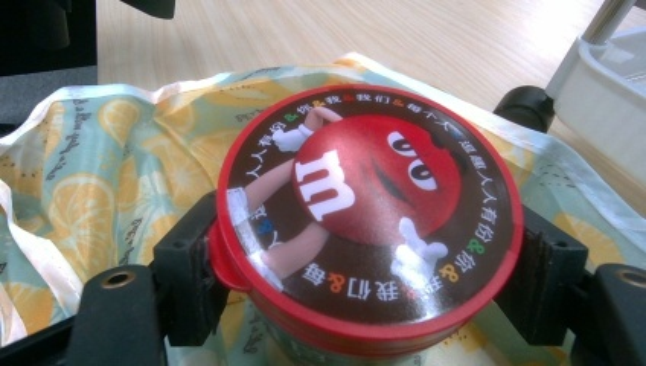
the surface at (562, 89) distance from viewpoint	0.190 m.
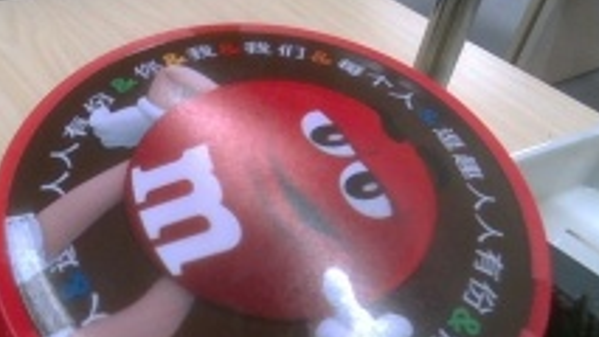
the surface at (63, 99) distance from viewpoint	0.078 m.
